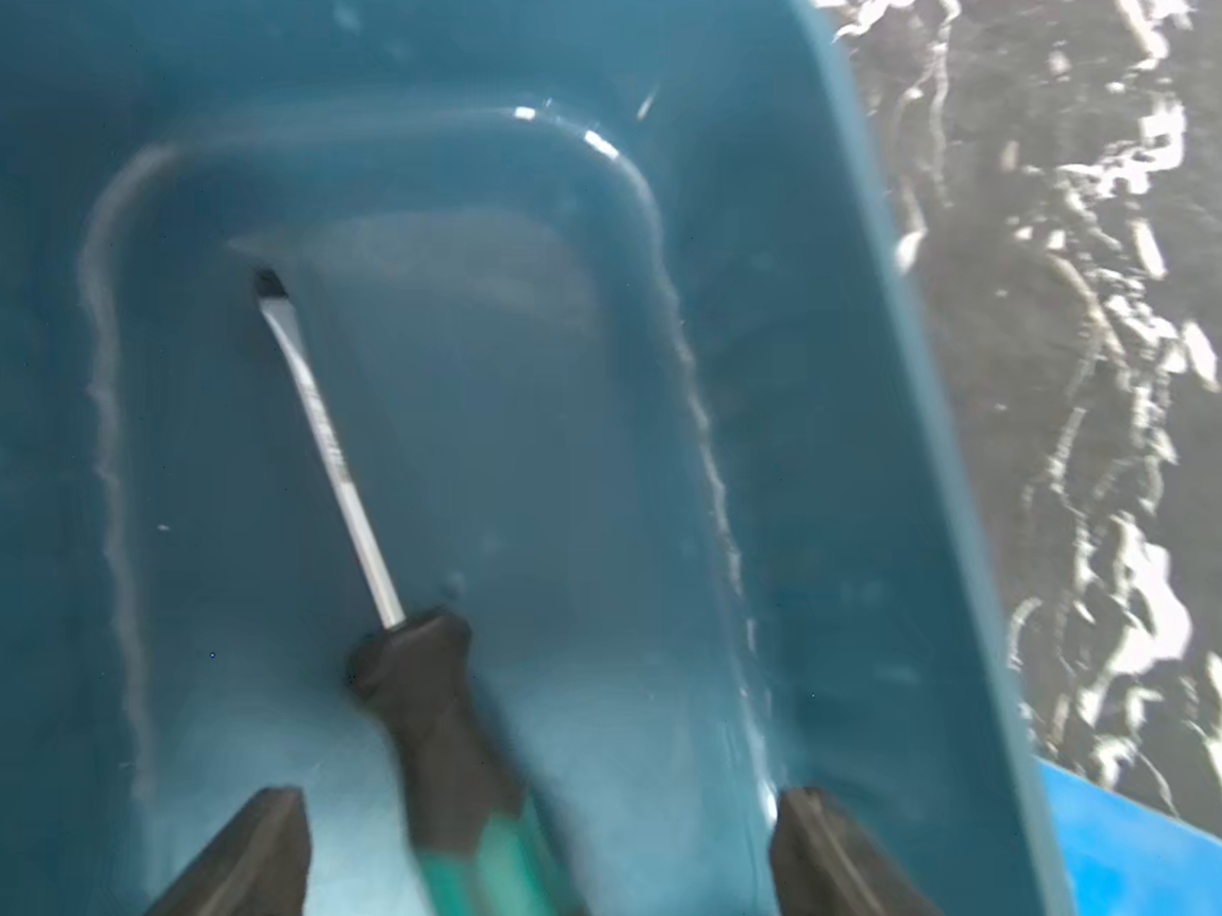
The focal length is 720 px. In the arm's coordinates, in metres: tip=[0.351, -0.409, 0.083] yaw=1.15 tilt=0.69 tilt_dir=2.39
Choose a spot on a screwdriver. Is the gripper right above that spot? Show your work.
Screwdriver: at (442, 717)
Where the gripper would land: (480, 736)
Error right in the image ≈ -0.008 m
Error up in the image ≈ 0.004 m
Image right, in the arm's axes = (cos(yaw), sin(yaw)) = (cos(1.15), sin(1.15)) = (0.408, 0.913)
Image up, in the arm's axes = (-sin(yaw), cos(yaw)) = (-0.913, 0.408)
Move = error right × image right + error up × image up = -0.008 × (0.408, 0.913) + 0.004 × (-0.913, 0.408) = (-0.007, -0.006) m
Target = tip + move = (0.351, -0.409) + (-0.007, -0.006) = (0.344, -0.415) m
Distance to move = √((-0.007)² + (-0.006)²) = 0.009 m
Lined up (within 0.02 m)? 0.009 < 0.02, so yes
